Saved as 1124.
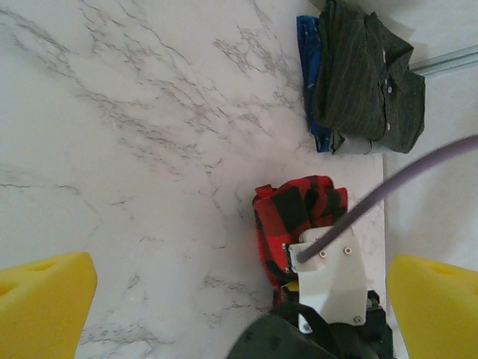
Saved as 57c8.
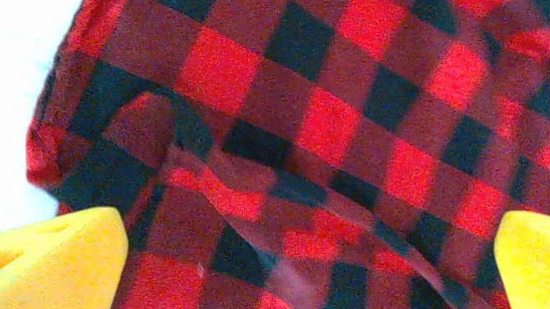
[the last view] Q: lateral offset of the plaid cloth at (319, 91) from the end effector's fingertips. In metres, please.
Right 0.004 metres
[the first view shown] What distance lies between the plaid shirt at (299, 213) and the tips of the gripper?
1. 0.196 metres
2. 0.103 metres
1
